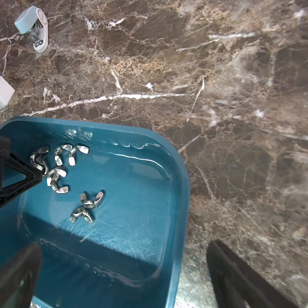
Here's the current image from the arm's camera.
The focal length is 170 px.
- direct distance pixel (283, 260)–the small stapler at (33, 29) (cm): 43.3
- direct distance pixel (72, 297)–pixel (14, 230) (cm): 13.4
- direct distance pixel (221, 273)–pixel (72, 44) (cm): 33.2
